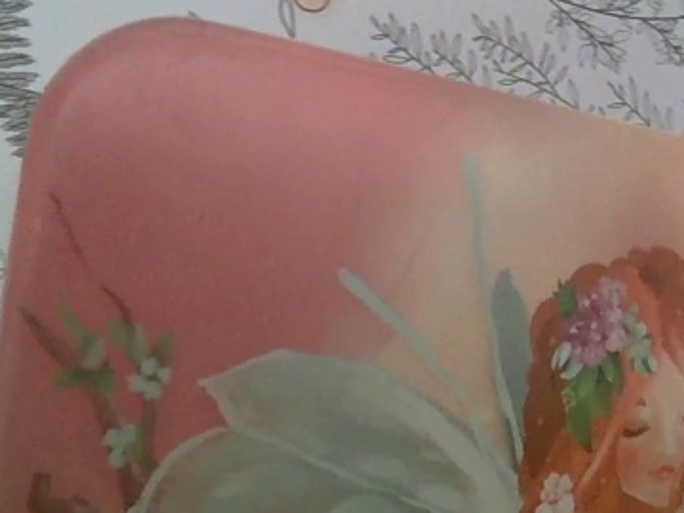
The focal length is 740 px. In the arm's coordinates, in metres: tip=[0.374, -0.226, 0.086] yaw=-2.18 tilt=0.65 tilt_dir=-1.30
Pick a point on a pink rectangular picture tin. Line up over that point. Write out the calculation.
Pink rectangular picture tin: at (392, 367)
Spot straight below the gripper: (368, 482)
Offset right in the image ≈ -0.005 m (measured parallel to the ground, though from here the point appears right of the landing spot)
Offset up in the image ≈ 0.017 m
Image right, in the arm's axes = (cos(yaw), sin(yaw)) = (cos(-2.18), sin(-2.18)) = (-0.572, -0.820)
Image up, in the arm's axes = (-sin(yaw), cos(yaw)) = (0.820, -0.572)
Move = offset right * image right + offset up * image up = -0.005 * (-0.572, -0.820) + 0.017 * (0.820, -0.572) = (0.017, -0.006) m
Goal = tip + move = (0.374, -0.226) + (0.017, -0.006) = (0.391, -0.232) m
Length of the move = sqrt(0.017^2 + (-0.006)^2) = 0.018 m
Already lined up (within 0.02 m)? 0.018 < 0.02, so yes
